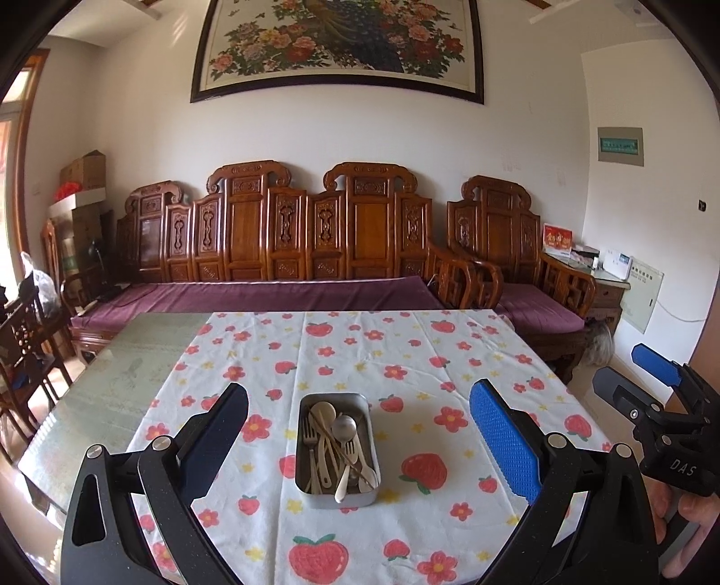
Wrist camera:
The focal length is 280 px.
From the look of it, the spot at [223, 207] is 1.38 metres from the camera.
From the look of it, the metal spoon near [344, 427] is 0.45 metres from the camera.
From the look of it, the desk near [135, 360] is 0.59 metres from the camera.
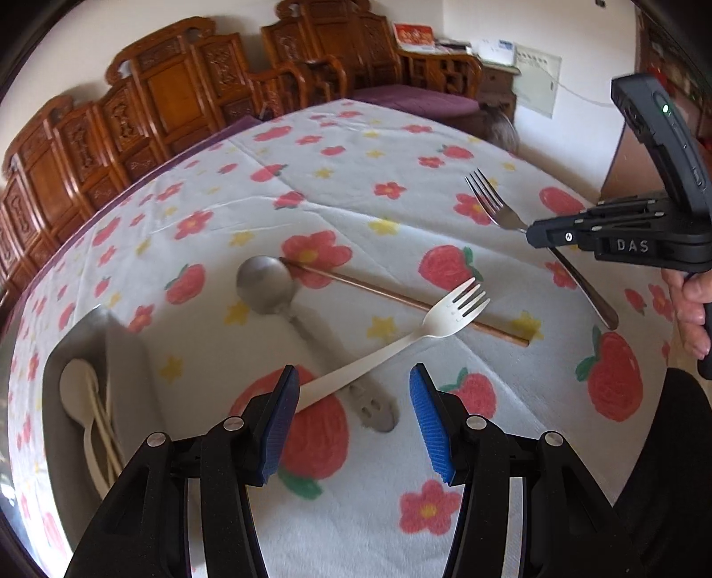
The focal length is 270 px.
From the look of it, the spot at [546, 423] is 0.13 metres from the camera.
From the look of it, the white plastic fork near [458, 303] is 0.18 metres from the camera.
From the look of it, the grey metal tray near [124, 364] is 0.14 metres from the camera.
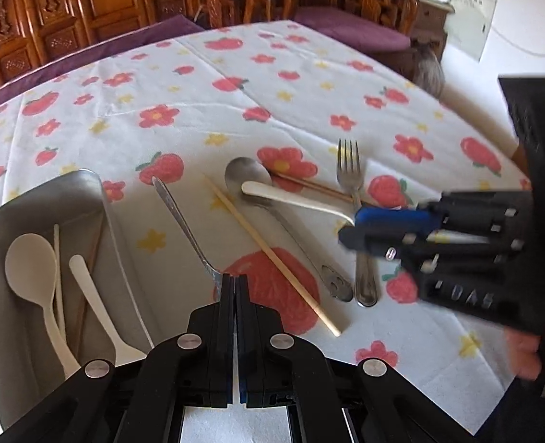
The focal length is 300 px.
From the look of it, the spot at [80, 242] is 0.22 metres from the camera.
From the look of it, the flowered tablecloth near [187, 99] is 0.37 metres from the camera.
From the look of it, the spot at [238, 234] is 0.25 metres from the camera.
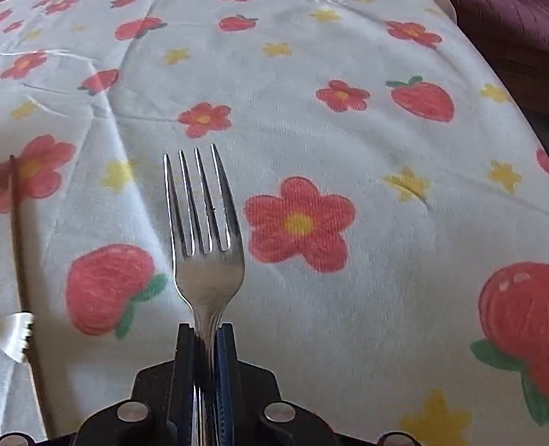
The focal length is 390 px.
From the look of it, the flowered cloth near [331, 70] is 0.27 metres from the camera.
From the look of it, the spot at [362, 327] is 0.16 metres from the camera.
From the look of it, the metal fork near [206, 258] is 0.14 metres from the camera.
